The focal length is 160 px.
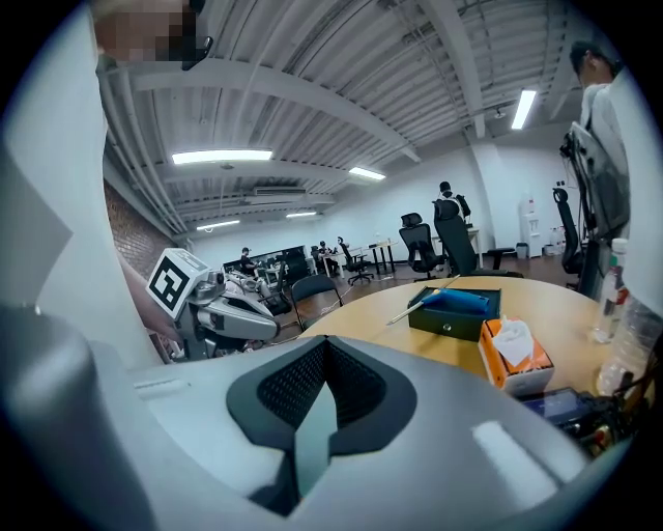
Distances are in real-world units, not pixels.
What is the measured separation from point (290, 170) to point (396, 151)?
2.462 meters

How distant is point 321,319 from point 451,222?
4.101 feet

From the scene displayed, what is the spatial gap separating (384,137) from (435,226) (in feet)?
7.453

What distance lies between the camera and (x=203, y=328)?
0.157 m

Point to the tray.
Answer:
(311,441)

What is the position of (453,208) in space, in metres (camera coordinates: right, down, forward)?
(1.042, -0.444, 1.095)

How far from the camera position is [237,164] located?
2.271 metres

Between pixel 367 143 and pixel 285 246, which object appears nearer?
pixel 367 143

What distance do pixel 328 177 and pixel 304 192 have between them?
89.6 cm

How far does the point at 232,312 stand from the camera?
6.32 inches

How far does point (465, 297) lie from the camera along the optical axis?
307mm

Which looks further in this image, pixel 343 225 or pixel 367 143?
pixel 343 225

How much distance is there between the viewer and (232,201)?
3.649 meters

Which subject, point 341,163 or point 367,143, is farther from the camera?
point 341,163

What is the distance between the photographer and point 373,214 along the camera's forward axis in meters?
4.324

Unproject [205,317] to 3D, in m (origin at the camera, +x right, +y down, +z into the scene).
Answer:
(-0.145, 0.066, 0.149)

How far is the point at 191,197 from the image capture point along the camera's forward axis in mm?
2901

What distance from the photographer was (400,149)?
270.5 centimetres
